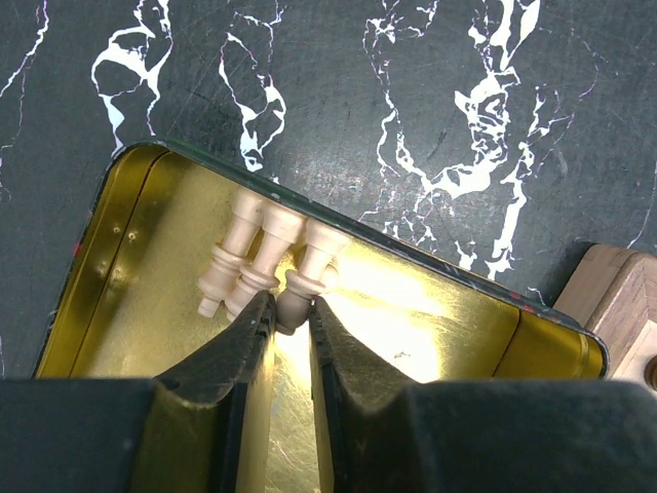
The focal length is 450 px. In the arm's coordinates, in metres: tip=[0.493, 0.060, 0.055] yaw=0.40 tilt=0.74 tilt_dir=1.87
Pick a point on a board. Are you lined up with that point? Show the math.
Board: at (652, 312)
Spot straight below the gripper: (290, 303)
Error right in the image ≈ 0.146 m
Error up in the image ≈ -0.011 m
Image right, in the arm's axes = (cos(yaw), sin(yaw)) = (cos(0.40), sin(0.40)) = (0.921, 0.389)
Image up, in the arm's axes = (-sin(yaw), cos(yaw)) = (-0.389, 0.921)
Move = error right × image right + error up × image up = 0.146 × (0.921, 0.389) + (-0.011) × (-0.389, 0.921) = (0.139, 0.047) m
Goal = tip + move = (0.493, 0.060) + (0.139, 0.047) = (0.632, 0.107) m
Length of the move = √(0.139² + 0.047²) = 0.147 m
Lined up (within 0.02 m)? 0.147 ≥ 0.02, so no
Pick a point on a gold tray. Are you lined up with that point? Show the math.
Gold tray: at (455, 329)
Spot straight below the gripper: (290, 303)
Error right in the image ≈ 0.074 m
Error up in the image ≈ -0.021 m
Image right, in the arm's axes = (cos(yaw), sin(yaw)) = (cos(0.40), sin(0.40)) = (0.921, 0.389)
Image up, in the arm's axes = (-sin(yaw), cos(yaw)) = (-0.389, 0.921)
Move = error right × image right + error up × image up = 0.074 × (0.921, 0.389) + (-0.021) × (-0.389, 0.921) = (0.076, 0.009) m
Goal = tip + move = (0.493, 0.060) + (0.076, 0.009) = (0.569, 0.069) m
Length of the move = √(0.076² + 0.009²) = 0.077 m
Lined up (within 0.02 m)? 0.077 ≥ 0.02, so no
